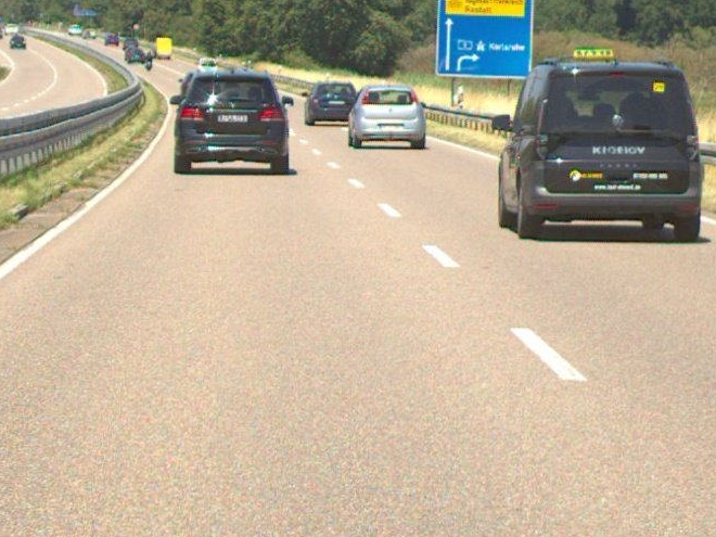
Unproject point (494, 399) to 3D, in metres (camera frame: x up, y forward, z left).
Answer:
(-0.62, 17.79, -0.65)

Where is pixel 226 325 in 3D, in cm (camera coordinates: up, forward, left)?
(-35, 2307, 82)

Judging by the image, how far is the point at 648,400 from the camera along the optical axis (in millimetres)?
17986

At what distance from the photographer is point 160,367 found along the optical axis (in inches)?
772

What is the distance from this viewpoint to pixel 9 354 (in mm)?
20508

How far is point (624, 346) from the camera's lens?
21.8 meters

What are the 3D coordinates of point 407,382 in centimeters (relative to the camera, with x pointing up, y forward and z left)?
(-58, 1902, -25)

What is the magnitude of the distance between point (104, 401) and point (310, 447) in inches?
85.2

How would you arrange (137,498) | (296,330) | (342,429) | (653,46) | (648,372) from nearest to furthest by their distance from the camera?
(137,498) → (342,429) → (648,372) → (296,330) → (653,46)

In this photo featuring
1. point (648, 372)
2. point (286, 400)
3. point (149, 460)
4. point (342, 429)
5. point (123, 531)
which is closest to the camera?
point (123, 531)

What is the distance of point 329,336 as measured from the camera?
22.1 meters

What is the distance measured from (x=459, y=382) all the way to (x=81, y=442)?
154 inches

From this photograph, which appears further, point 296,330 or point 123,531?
point 296,330

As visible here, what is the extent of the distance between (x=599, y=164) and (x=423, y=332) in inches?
519

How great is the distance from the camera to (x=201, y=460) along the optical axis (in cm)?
1487

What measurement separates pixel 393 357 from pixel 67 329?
8.60 ft

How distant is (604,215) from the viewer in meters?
36.5

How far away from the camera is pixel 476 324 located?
23446mm

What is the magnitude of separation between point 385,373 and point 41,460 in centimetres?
463

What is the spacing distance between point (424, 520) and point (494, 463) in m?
2.02

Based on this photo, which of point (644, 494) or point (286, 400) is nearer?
point (644, 494)

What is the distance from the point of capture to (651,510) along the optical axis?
1340 centimetres

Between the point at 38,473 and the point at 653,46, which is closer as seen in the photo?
the point at 38,473
